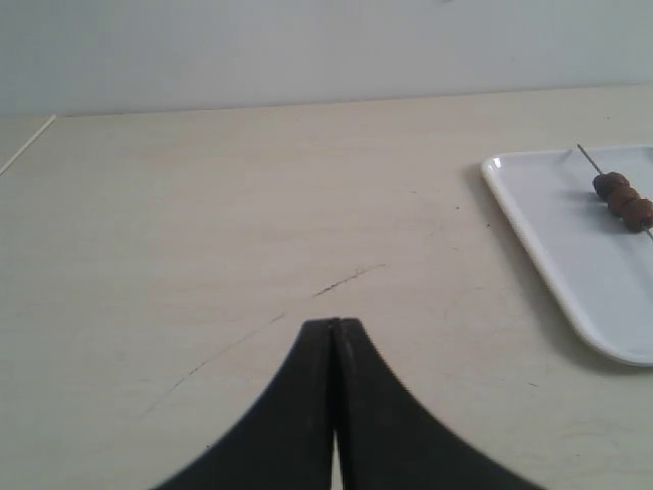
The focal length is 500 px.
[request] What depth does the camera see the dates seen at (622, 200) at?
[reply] Seen from the camera, the dates seen at (622, 200) lies at a depth of 423 mm.
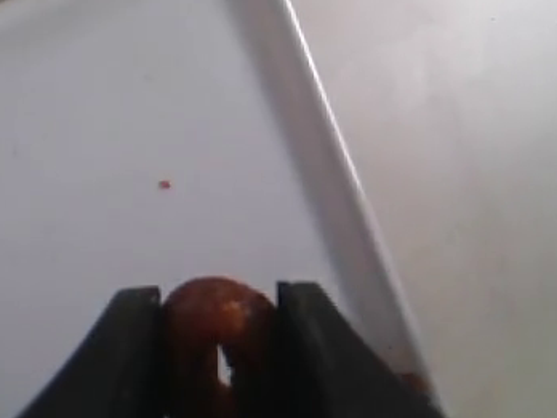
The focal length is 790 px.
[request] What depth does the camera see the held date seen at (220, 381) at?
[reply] Seen from the camera, the held date seen at (220, 381) lies at a depth of 111 mm.
